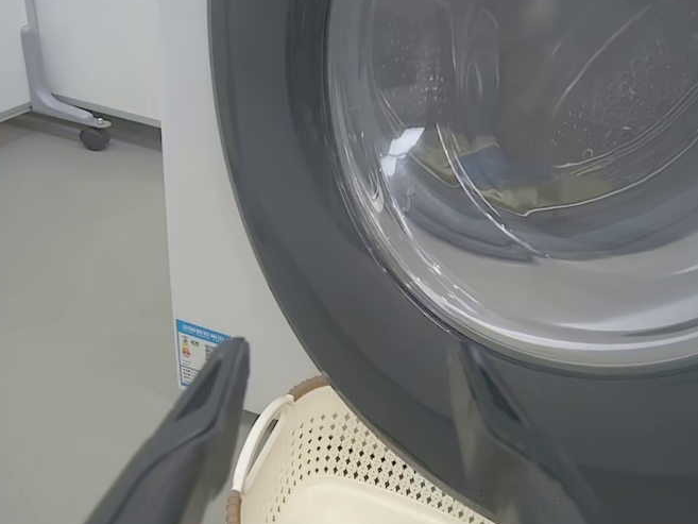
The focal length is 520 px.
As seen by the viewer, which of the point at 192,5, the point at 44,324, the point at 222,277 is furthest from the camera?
the point at 44,324

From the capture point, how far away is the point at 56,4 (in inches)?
41.41

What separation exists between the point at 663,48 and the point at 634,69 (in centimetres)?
2.0

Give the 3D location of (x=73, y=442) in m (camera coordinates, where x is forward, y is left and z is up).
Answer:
(0.581, 0.315, -0.207)

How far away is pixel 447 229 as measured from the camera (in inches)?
16.86

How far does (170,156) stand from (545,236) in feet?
1.062

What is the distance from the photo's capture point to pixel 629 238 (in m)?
0.404

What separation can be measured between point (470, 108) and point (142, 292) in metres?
0.601

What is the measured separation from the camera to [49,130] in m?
1.213

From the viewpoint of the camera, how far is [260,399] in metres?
0.596

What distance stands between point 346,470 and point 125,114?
36.79 inches

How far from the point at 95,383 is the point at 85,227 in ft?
1.241

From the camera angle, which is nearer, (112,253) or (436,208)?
(436,208)

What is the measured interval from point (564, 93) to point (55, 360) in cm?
66.6

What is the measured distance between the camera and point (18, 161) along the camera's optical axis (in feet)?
3.590

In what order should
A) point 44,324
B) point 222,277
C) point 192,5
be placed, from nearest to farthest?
point 192,5, point 222,277, point 44,324

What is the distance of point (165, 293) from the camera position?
31.77 inches

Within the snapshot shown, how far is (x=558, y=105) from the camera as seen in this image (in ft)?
1.247

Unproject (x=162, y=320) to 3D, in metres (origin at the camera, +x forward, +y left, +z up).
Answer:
(0.757, 0.274, -0.086)

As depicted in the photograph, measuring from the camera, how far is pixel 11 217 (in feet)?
3.030

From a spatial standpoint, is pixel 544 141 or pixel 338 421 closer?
pixel 544 141

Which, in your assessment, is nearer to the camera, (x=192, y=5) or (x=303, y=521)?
(x=192, y=5)

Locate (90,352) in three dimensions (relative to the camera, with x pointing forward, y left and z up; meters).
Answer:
(0.693, 0.349, -0.123)
